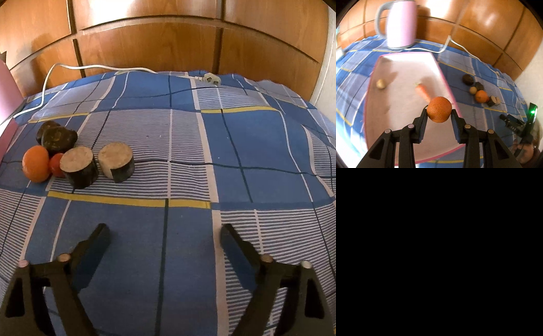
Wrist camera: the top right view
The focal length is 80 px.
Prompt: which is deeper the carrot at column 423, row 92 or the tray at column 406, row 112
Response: The carrot is further away.

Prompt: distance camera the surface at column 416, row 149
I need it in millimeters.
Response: I'd say 112 mm.

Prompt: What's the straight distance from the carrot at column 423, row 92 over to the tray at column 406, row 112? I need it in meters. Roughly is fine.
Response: About 0.06 m.

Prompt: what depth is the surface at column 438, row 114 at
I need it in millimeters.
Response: 94 mm, roughly.

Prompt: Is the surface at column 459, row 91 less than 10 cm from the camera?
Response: No.

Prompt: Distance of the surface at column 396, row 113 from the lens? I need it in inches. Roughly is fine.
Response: Roughly 6 in from the viewpoint.

